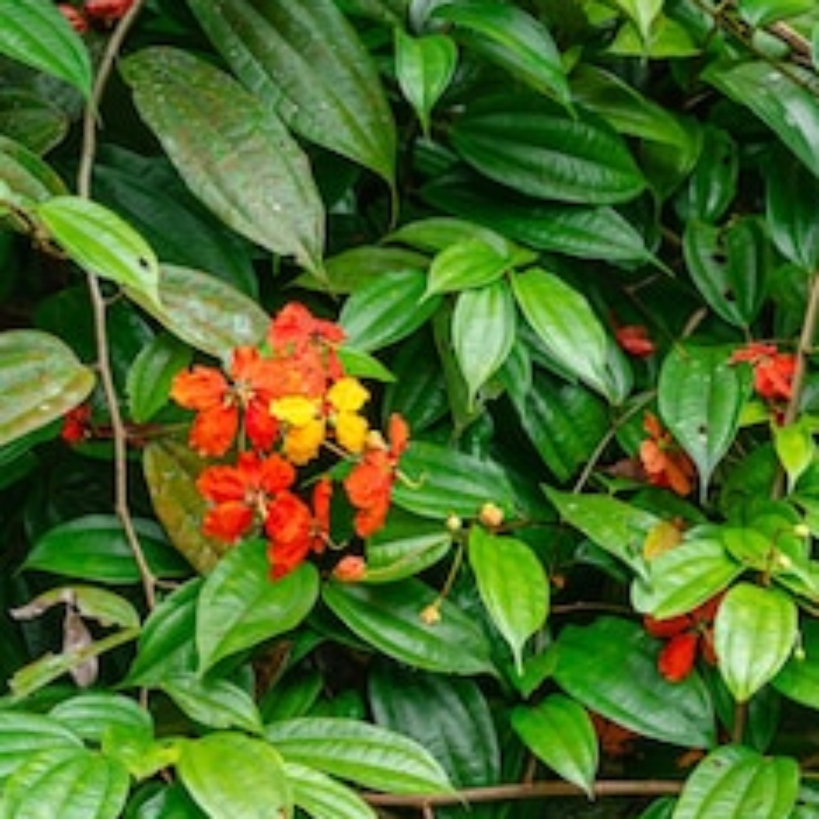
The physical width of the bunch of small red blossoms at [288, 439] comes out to 93 millimetres.
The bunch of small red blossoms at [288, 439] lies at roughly 1186 millimetres from the camera.
